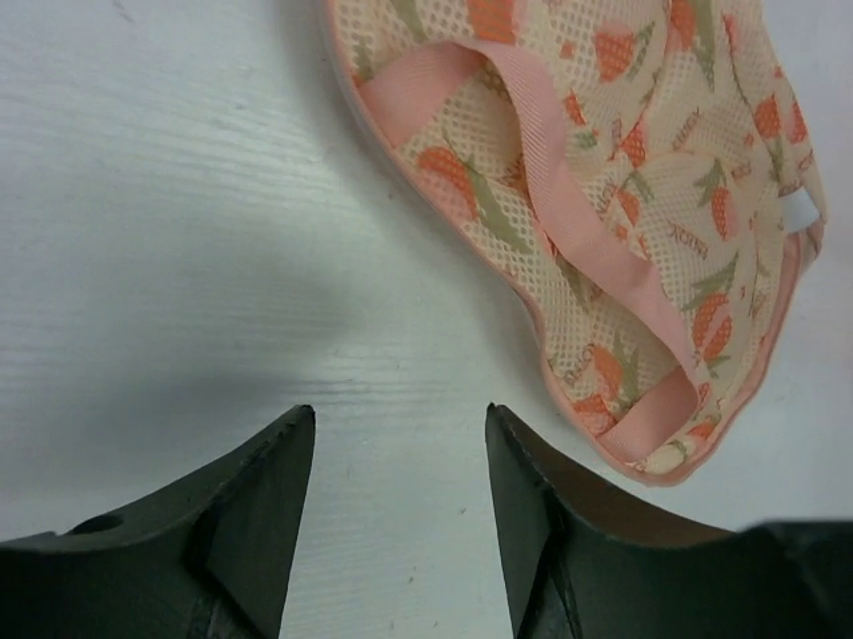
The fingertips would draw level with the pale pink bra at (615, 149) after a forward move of 0.10 m.
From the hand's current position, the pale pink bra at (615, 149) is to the right.
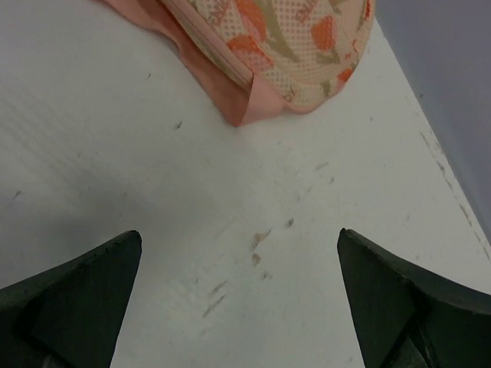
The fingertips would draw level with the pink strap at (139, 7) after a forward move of 0.12 m.
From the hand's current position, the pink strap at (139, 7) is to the left.
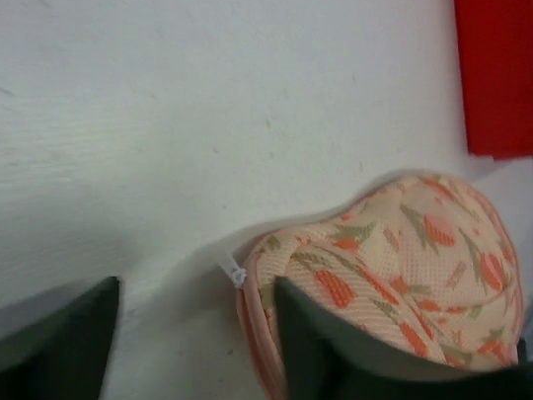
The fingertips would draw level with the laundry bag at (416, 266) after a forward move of 0.06 m.
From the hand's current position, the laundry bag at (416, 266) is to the right.
